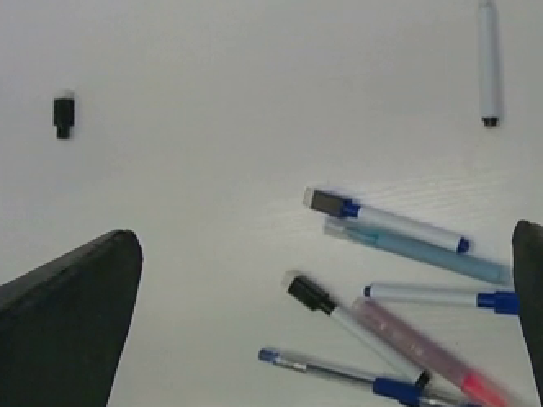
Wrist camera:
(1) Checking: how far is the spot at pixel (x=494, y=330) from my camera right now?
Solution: Roughly 35.8 centimetres from the viewpoint.
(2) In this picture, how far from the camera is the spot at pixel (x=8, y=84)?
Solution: Estimated at 59.1 centimetres.
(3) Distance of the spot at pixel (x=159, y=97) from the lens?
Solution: Around 49.8 centimetres.
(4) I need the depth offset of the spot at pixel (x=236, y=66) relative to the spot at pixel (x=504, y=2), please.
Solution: It's 10.2 centimetres deeper.
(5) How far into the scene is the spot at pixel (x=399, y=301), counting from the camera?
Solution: I'd estimate 38.7 centimetres.
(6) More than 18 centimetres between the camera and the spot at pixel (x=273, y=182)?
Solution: Yes
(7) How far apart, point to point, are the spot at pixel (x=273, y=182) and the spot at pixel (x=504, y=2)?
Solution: They're about 18.7 centimetres apart.
